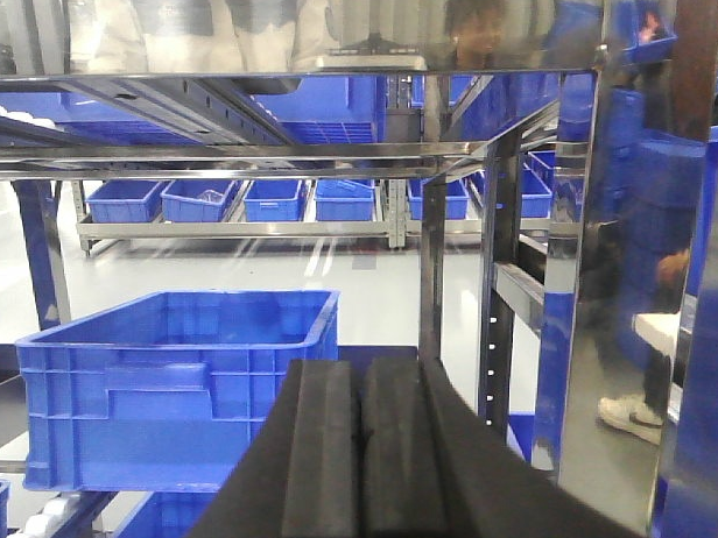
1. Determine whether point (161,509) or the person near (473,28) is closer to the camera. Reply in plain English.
In the depth comparison of point (161,509) and the person near (473,28), the closer one is the person near (473,28).
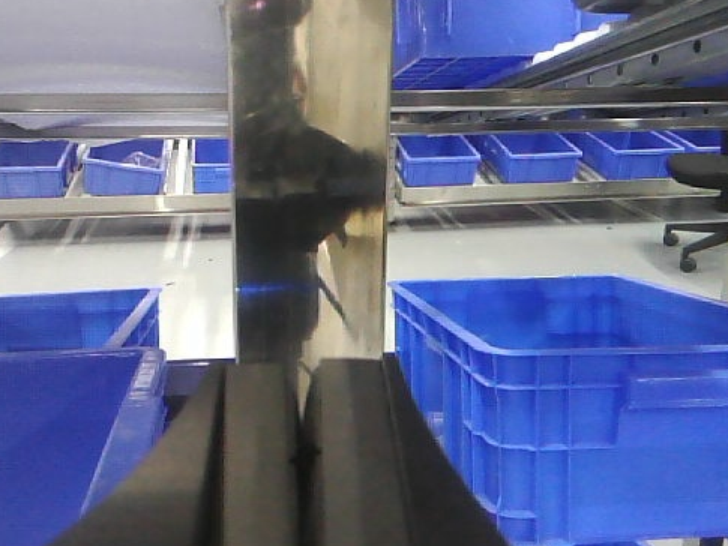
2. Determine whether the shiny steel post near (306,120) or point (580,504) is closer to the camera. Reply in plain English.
In the depth comparison of the shiny steel post near (306,120) and point (580,504), the closer one is the shiny steel post near (306,120).
